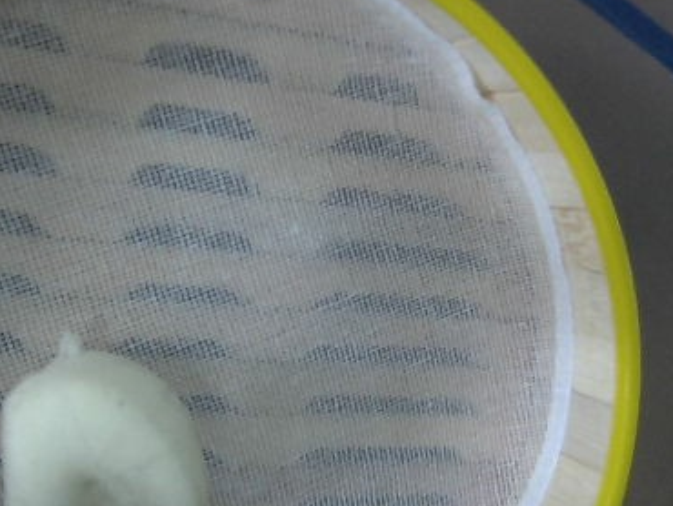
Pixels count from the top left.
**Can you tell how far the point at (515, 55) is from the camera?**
About 20.9 centimetres.

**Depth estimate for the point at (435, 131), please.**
About 22.8 centimetres.

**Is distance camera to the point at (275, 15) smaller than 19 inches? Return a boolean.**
True

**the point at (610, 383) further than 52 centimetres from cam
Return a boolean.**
False

